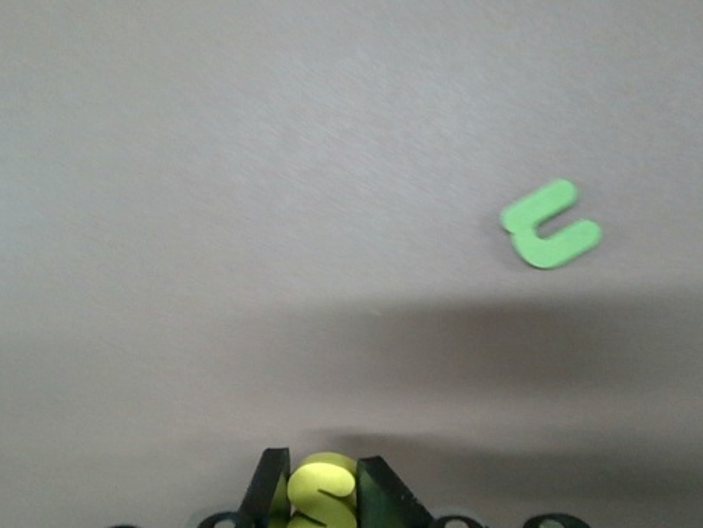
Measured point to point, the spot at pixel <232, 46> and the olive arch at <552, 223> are 12.2 centimeters apart.
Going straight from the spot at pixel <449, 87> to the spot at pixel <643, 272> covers 8.4 centimeters.
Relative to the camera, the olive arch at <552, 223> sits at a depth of 17.5 centimeters.
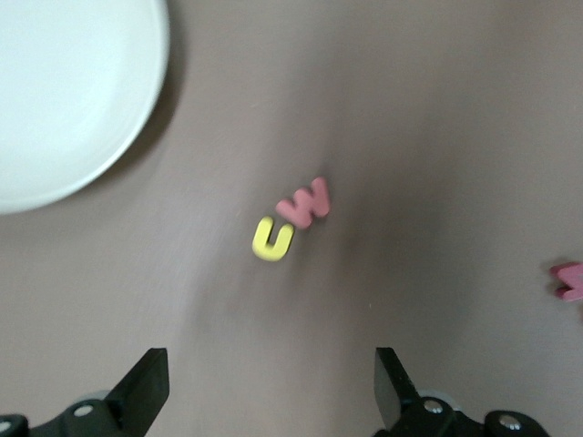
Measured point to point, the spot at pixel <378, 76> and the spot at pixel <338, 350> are 19.1 centimeters apart.
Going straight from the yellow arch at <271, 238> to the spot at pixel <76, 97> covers 15.4 centimeters.
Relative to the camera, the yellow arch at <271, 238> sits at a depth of 23.8 centimeters.
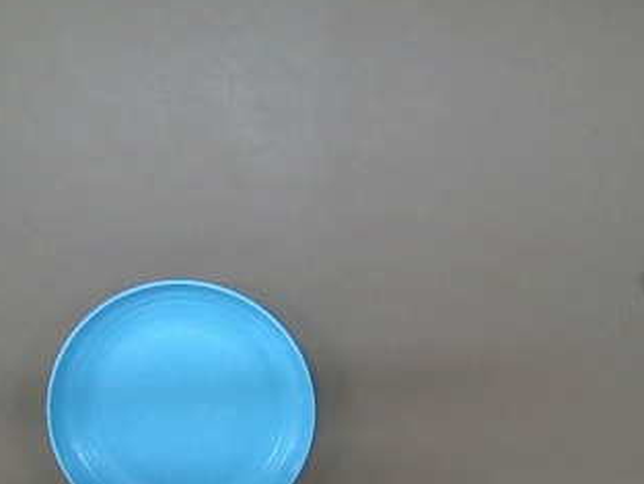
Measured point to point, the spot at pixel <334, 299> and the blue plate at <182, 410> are 14.3 centimeters apart.
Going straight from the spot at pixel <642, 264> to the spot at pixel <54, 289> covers 44.7 centimeters.
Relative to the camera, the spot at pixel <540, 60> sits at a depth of 61.4 centimeters.
